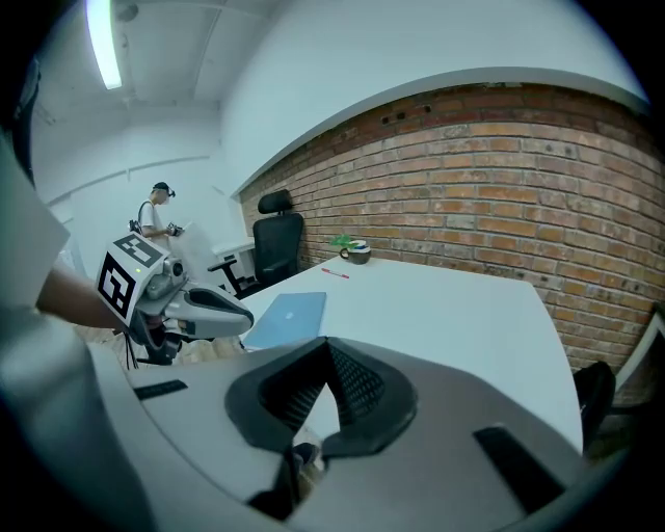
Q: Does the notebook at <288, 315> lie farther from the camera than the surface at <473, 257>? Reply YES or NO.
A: NO
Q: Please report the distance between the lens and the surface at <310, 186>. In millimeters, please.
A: approx. 1025 millimeters
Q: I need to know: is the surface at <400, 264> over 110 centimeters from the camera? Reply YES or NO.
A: NO
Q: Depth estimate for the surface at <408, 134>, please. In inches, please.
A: approx. 20.4 inches
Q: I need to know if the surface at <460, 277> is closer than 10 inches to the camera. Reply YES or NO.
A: NO
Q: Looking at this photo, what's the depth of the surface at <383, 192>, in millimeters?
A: approx. 693 millimeters
